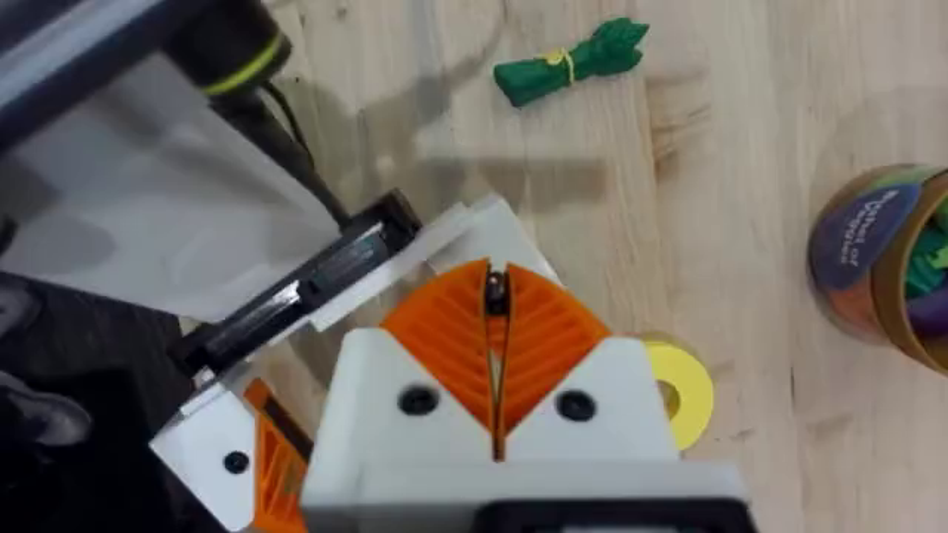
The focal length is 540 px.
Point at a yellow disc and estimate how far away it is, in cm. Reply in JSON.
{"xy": [679, 370], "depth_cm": 40.0}
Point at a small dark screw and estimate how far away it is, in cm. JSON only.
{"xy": [573, 401], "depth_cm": 13.4}
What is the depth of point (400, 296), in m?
0.397
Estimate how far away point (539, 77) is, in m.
0.352
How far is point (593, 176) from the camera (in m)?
0.390
